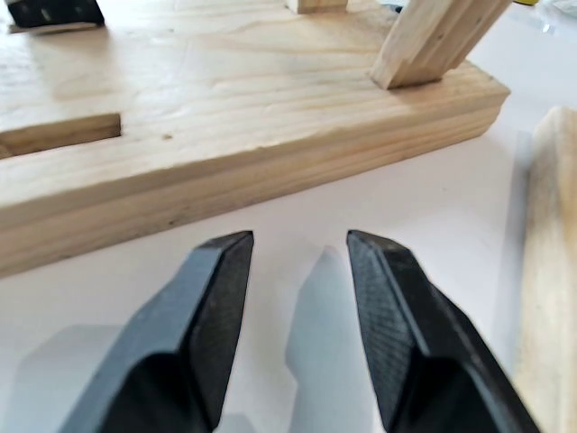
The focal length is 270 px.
the seat board at (225, 118) z-depth (cm): 10
pixel (385, 190) distance from viewpoint (cm): 13
pixel (312, 18) camera distance (cm): 16
closer to viewer pixel (496, 158) vs pixel (334, 285): pixel (334, 285)
